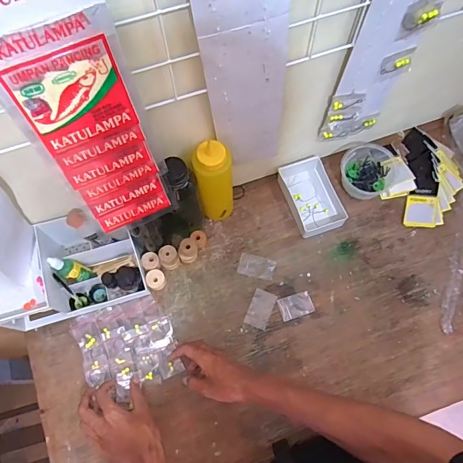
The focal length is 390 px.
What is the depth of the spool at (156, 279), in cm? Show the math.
Edges: (156, 268), (156, 291)
Physical span ~ 4.0 cm
Span in the image = 291 - 268 = 23 px
Depth = focal length * physical span / span in the image = 390 * 4.0 / 23 = 67.8 cm
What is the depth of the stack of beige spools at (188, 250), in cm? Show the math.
Edges: (188, 238), (188, 263)
Physical span ~ 4.6 cm
Span in the image = 263 - 238 = 25 px
Depth = focal length * physical span / span in the image = 390 * 4.6 / 25 = 71.8 cm
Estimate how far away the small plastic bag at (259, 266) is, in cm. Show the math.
Edges: (238, 262), (274, 271)
Physical span ~ 6.7 cm
Span in the image = sqrt((274 - 238)**2 + (271 - 262)**2) = 37 px
Depth = focal length * physical span / span in the image = 390 * 6.7 / 37 = 70.6 cm
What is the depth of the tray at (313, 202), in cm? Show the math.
Edges: (295, 162), (326, 232)
Physical span ~ 14.5 cm
Span in the image = sqrt((326 - 295)**2 + (232 - 162)**2) = 77 px
Depth = focal length * physical span / span in the image = 390 * 14.5 / 77 = 73.4 cm
